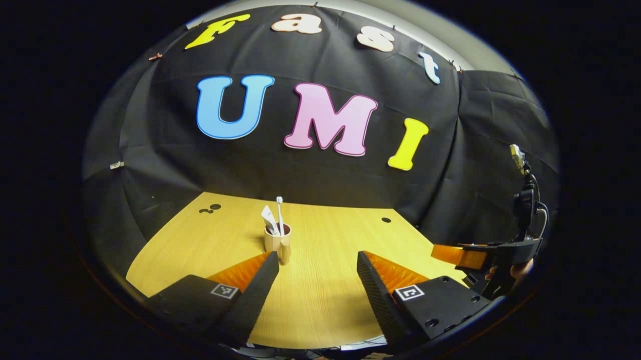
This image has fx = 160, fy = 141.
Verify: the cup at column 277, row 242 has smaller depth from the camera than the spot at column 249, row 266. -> No.
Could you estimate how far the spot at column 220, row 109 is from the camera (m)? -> 0.493 m.
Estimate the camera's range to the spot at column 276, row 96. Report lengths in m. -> 0.531 m.
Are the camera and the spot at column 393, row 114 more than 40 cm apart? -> Yes.
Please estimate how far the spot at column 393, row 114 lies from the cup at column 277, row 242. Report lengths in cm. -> 74.4 cm.
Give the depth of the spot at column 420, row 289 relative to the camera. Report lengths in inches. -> 2.4 in.
